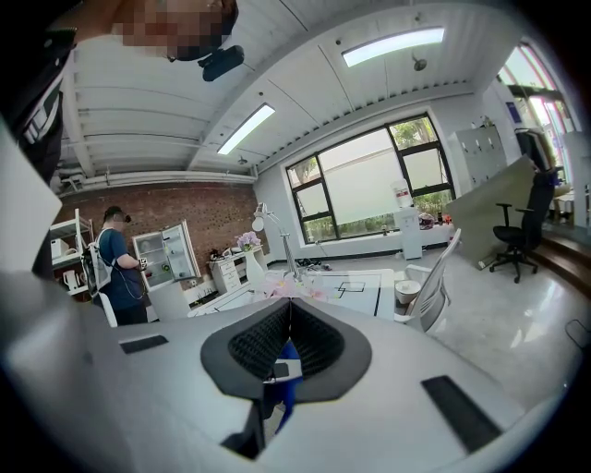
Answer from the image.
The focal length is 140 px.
Comparing the point at <382, 237> and the point at <203, 118>, the smaller distance from the camera belongs to the point at <203, 118>.
Along the viewing axis, the point at <390, 225> lies beyond the point at <187, 293> by 0.38 m.
The point at <325, 210> appears at a camera distance of 3.27 m.
The photo places the point at <396, 224> at a depth of 2.47 m.
